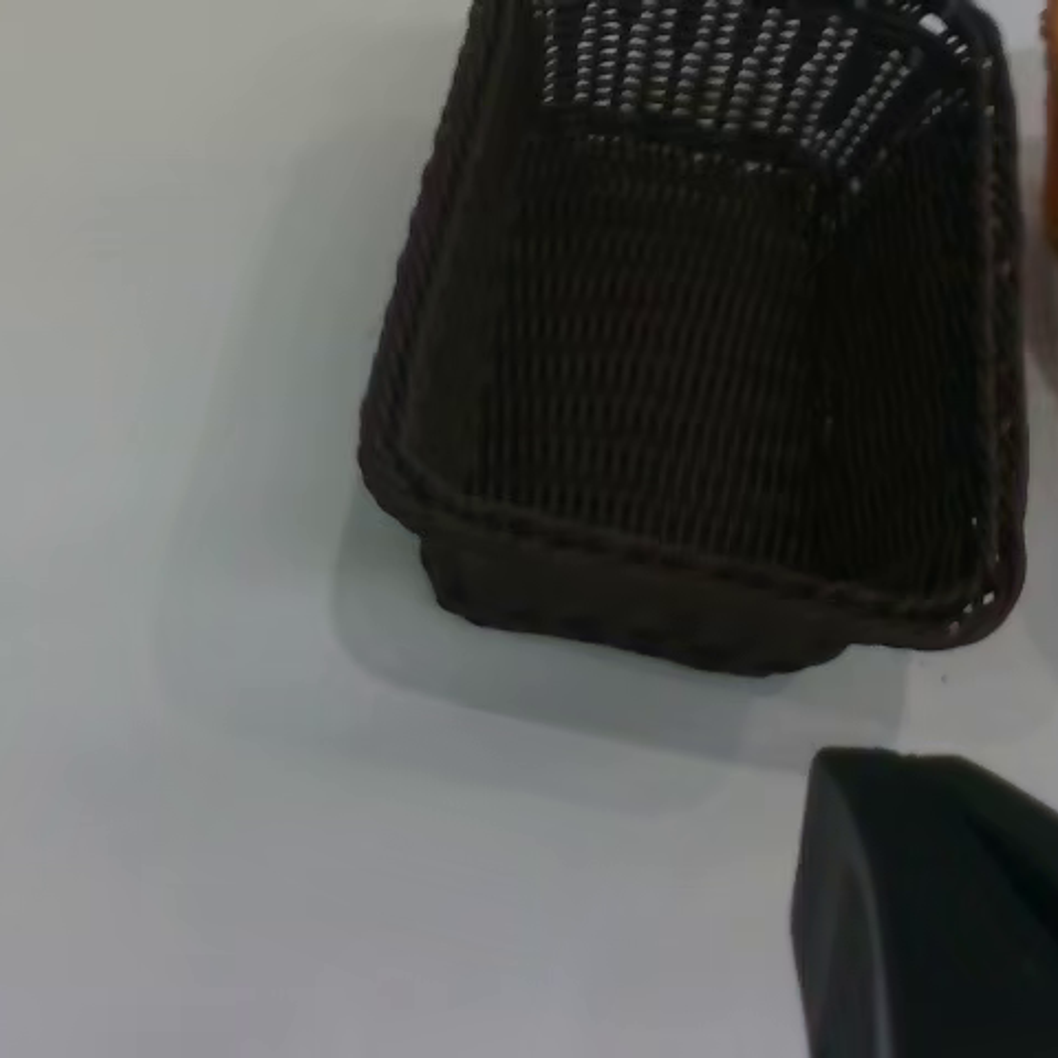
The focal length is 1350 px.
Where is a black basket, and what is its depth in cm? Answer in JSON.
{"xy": [708, 331], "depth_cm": 57.3}
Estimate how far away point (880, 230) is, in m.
0.564
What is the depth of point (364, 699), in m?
0.496
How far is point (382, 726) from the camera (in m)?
0.491
